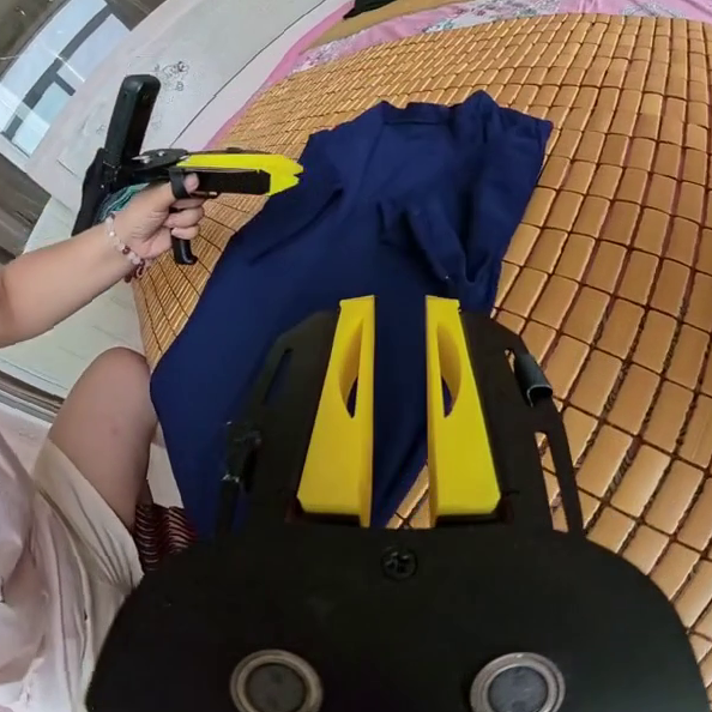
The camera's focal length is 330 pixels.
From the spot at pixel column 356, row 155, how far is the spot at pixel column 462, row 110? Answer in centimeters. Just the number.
12.9
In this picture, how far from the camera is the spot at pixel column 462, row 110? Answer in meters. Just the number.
0.250
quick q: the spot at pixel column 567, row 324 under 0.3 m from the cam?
yes
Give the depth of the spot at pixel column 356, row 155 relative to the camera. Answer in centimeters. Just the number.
33.0
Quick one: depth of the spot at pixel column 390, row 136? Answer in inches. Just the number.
12.5
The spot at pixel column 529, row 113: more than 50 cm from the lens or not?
no
